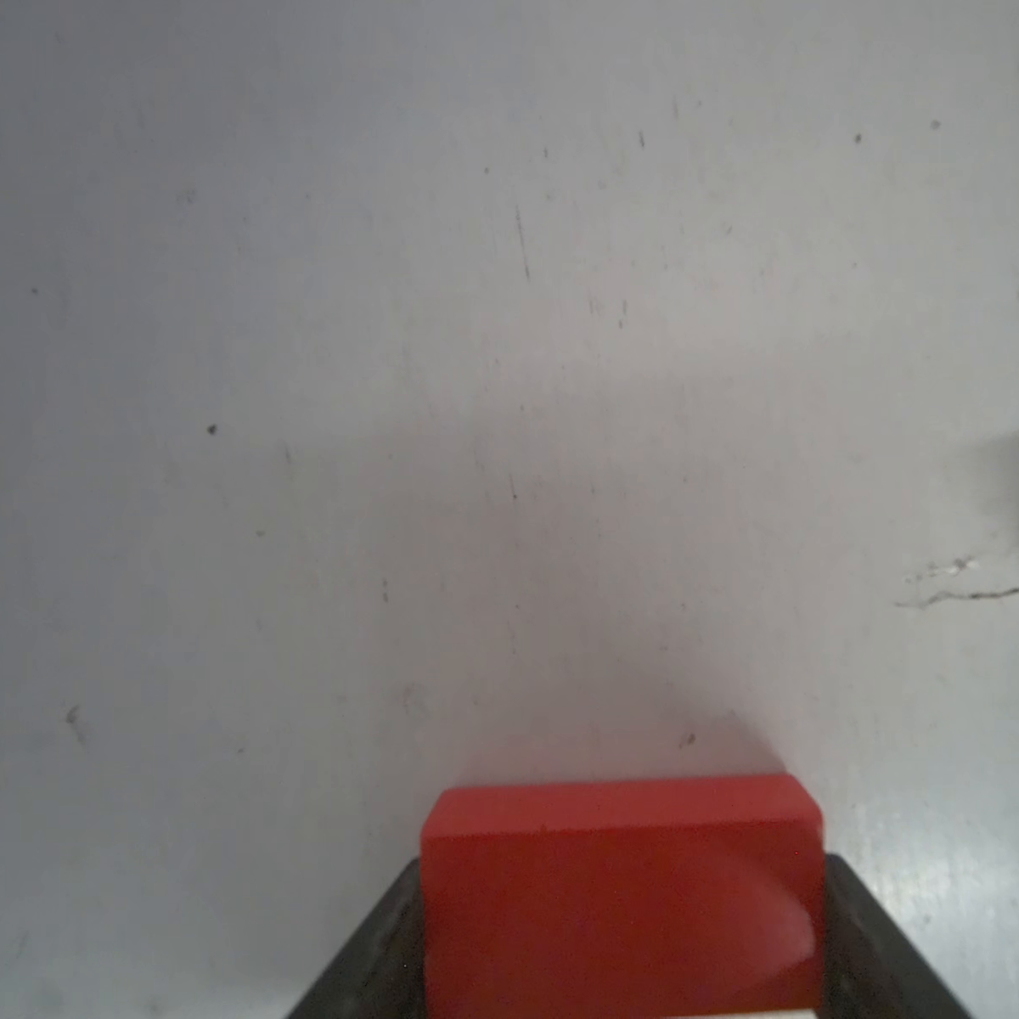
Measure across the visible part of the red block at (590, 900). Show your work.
Actual span ≈ 5.6 cm
Edges: (425, 908), (822, 891)
Apparent span = sqrt((822 - 425)^2 + (908 - 891)^2) = 397 px
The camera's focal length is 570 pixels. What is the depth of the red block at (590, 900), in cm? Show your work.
Depth = focal length * actual span / apparent span = 570 * 5.6 / 397 = 8.0 cm
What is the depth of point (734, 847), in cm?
8.1
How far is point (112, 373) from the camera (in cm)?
9.4
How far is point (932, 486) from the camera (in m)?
0.096
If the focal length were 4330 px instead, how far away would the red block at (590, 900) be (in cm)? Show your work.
Depth = focal length * actual span / apparent span = 4330 * 5.6 / 397 = 61.1 cm
